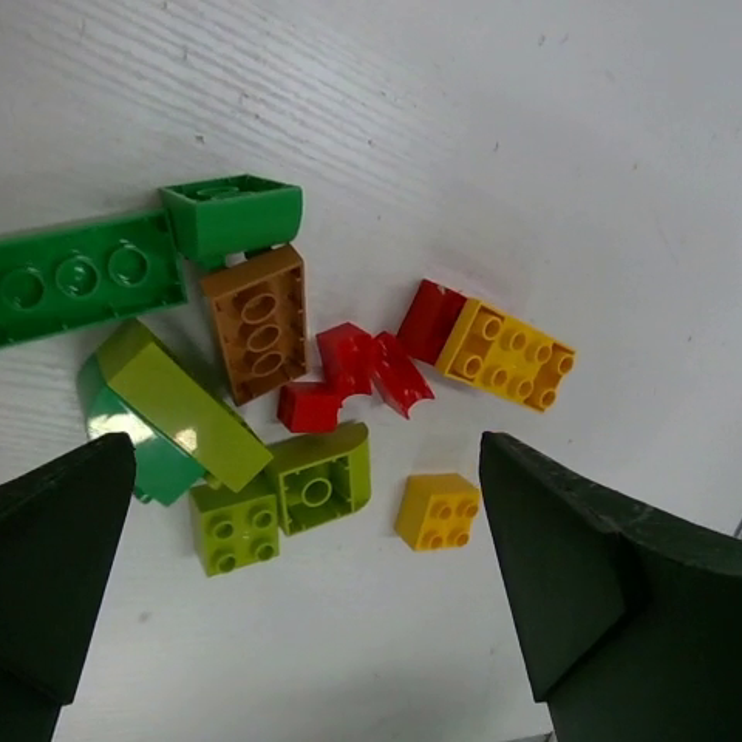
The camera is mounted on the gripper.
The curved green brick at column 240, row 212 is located 67 millimetres from the end effector's fingertips.
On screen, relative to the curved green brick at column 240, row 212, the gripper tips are lower.
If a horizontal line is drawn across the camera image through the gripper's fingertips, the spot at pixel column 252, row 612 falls below it.
